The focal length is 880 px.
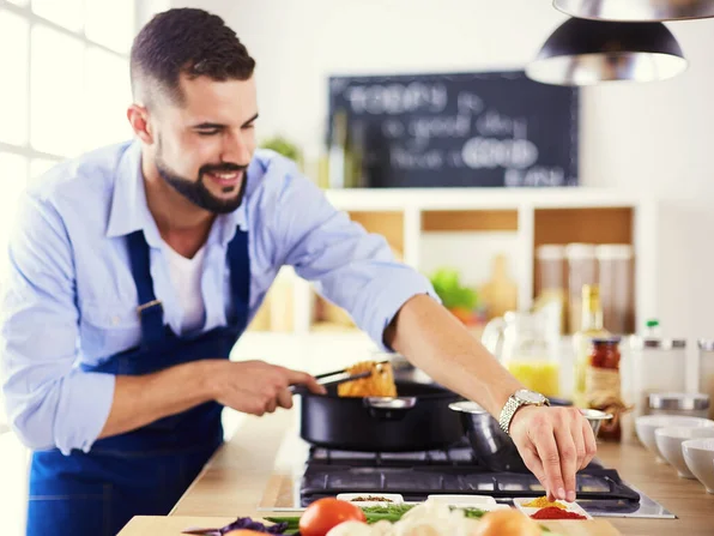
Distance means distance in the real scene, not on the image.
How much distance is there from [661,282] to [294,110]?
6.58ft

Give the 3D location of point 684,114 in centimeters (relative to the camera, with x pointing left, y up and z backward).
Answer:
(-157, 74, -423)

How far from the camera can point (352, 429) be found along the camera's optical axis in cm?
167

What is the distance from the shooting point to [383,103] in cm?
439

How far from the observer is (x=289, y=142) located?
4430 mm

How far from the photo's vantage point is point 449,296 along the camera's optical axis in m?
3.97

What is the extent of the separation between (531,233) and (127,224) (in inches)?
101

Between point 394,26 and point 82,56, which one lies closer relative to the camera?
point 82,56

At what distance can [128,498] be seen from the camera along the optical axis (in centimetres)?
185

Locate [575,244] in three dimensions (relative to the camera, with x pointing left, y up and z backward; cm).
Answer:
(-106, 12, -427)

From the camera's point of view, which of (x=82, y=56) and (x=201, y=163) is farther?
(x=82, y=56)

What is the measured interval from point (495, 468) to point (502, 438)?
8 cm

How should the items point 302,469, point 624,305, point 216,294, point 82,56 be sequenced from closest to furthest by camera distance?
point 302,469 < point 216,294 < point 82,56 < point 624,305

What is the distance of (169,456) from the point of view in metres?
1.89

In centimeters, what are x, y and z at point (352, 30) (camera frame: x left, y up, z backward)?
(2, 120, -447)

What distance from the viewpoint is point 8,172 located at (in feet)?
8.50

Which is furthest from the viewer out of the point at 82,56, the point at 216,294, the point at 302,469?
the point at 82,56

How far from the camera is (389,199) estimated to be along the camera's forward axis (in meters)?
4.14

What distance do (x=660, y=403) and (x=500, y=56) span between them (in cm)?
286

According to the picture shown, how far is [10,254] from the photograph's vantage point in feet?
5.86

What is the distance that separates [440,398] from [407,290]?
0.24 metres

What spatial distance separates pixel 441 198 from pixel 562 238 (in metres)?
0.65

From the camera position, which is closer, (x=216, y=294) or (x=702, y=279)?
(x=216, y=294)
